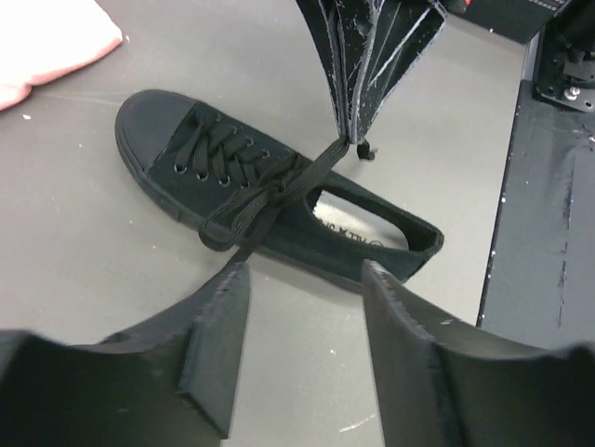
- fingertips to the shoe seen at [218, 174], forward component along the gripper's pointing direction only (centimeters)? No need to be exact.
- Around 10 cm.
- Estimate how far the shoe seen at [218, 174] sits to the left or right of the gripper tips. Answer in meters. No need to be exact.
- Left by 0.06 m.
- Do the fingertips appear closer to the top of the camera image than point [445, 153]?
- No.
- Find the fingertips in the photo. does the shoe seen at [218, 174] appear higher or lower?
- Higher.
